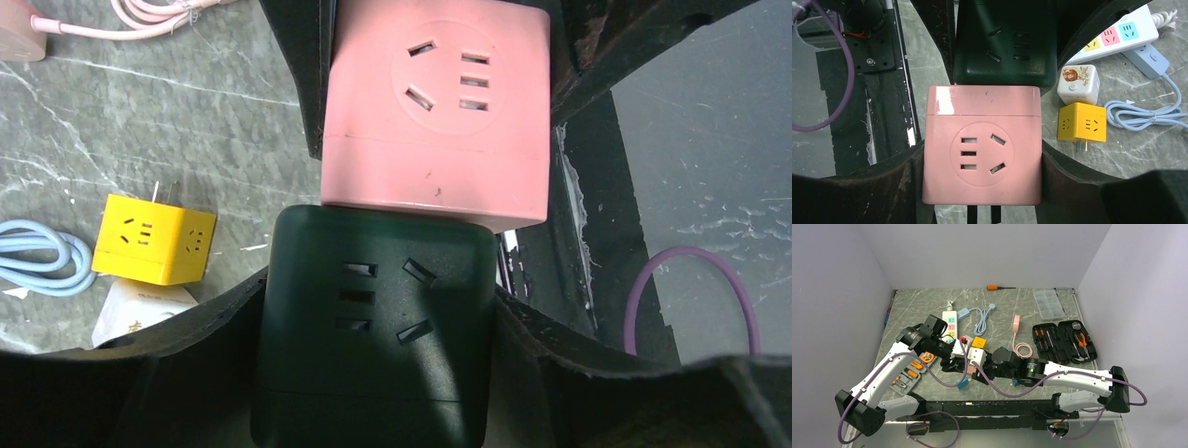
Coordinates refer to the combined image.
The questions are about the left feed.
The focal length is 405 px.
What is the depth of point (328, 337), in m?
0.09
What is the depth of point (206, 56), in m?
0.36
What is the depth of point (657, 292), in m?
0.34
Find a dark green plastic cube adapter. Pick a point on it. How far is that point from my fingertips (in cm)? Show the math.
Where the fingertips would meet: at (378, 273), depth ≈ 14.9 cm
Dark green plastic cube adapter: at (373, 345), depth ≈ 9.4 cm
Ahead = object depth − fingertip depth = 9.4 − 14.9 = -5.5 cm
Right of the fingertips ≈ 0.1 cm
Down from the fingertips ≈ 1.0 cm
Straight-line distance = √(ahead² + right² + down²) = √((-5.5)² + 0.1² + 1.0²) = 5.6 cm
